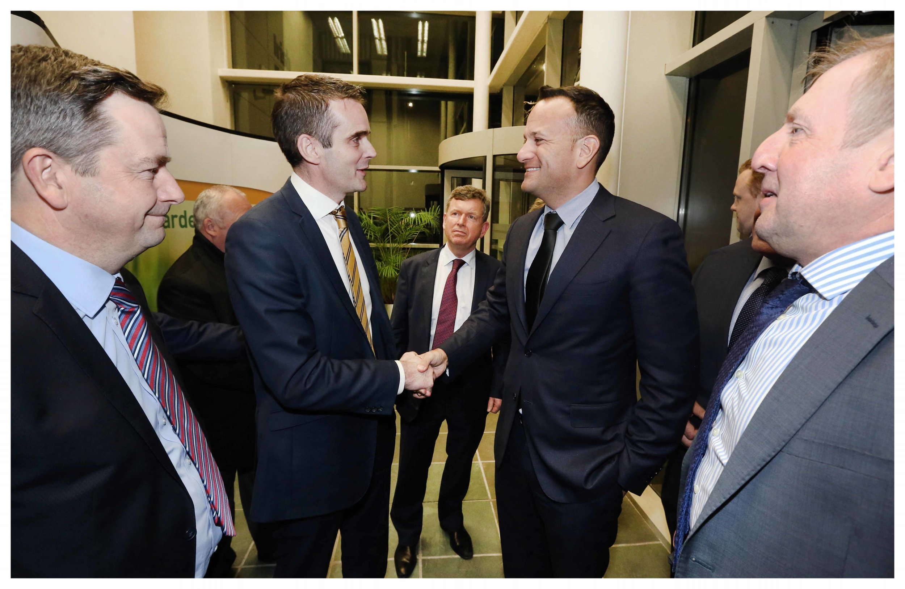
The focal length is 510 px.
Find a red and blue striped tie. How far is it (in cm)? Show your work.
Location: (172, 403)
Opposite edges: (116, 280), (234, 535)
Apparent span = sqrt((234 - 116)**2 + (535 - 280)**2) = 281 px
Actual span ~ 43.2 cm
Distance = focal length * actual span / apparent span = 510 * 43.2 / 281 = 78.4 cm
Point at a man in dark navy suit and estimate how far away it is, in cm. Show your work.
Location: (319, 342)
Opposite edges: (308, 74), (327, 570)
Apparent span = sqrt((327 - 308)**2 + (570 - 74)**2) = 496 px
Actual span ~ 93.0 cm
Distance = focal length * actual span / apparent span = 510 * 93.0 / 496 = 95.6 cm
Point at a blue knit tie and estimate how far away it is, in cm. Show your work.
Location: (724, 375)
Opposite edges: (672, 571), (795, 275)
Apparent span = sqrt((795 - 672)**2 + (571 - 275)**2) = 321 px
Actual span ~ 45.8 cm
Distance = focal length * actual span / apparent span = 510 * 45.8 / 321 = 72.8 cm
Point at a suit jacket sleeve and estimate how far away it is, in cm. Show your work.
Location: (659, 354)
Opposite edges: (640, 493), (670, 219)
Apparent span = sqrt((670 - 640)**2 + (493 - 219)**2) = 276 px
Actual span ~ 49.9 cm
Distance = focal length * actual span / apparent span = 510 * 49.9 / 276 = 92.2 cm
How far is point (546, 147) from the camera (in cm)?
104.9
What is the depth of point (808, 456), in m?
0.570
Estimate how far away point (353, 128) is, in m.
1.029
